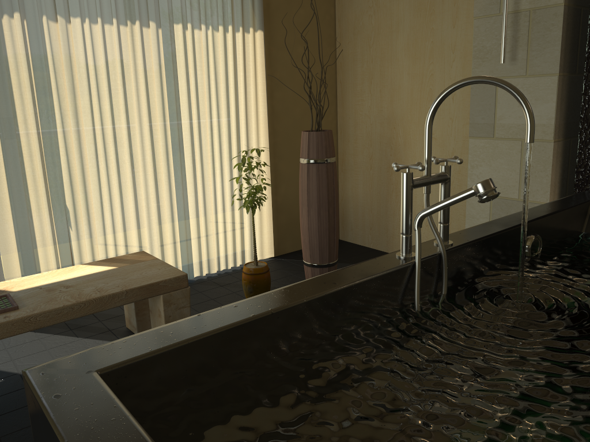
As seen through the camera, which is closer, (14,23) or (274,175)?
(14,23)

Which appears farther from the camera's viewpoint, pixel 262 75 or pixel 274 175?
pixel 274 175

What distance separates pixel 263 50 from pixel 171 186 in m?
1.13

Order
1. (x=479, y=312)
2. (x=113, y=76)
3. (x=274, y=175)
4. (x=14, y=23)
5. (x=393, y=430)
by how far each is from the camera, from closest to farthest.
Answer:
(x=393, y=430)
(x=479, y=312)
(x=14, y=23)
(x=113, y=76)
(x=274, y=175)

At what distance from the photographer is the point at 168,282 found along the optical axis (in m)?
2.29

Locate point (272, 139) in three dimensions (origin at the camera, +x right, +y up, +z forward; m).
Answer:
(-0.16, 0.53, 3.69)

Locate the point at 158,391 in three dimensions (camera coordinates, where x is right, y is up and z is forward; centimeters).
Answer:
(-24, -32, 90)

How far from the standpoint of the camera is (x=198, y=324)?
3.26 feet

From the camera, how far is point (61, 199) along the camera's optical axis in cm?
282

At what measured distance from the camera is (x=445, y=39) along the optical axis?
318cm

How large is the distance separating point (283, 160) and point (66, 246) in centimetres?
161

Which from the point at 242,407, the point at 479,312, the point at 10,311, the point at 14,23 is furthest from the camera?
the point at 14,23

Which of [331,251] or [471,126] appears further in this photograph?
[331,251]

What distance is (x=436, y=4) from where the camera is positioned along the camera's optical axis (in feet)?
10.5

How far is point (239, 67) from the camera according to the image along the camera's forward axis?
11.1 feet

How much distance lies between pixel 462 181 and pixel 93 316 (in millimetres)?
2374

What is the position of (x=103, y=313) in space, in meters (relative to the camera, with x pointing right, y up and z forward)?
(-1.10, -0.58, 2.94)

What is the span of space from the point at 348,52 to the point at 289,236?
1.47 m

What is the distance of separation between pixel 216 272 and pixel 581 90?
8.03 ft

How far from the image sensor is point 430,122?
1.33 metres

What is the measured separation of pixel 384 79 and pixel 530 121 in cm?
251

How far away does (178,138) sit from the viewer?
126 inches

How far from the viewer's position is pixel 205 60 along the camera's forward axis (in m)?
3.24
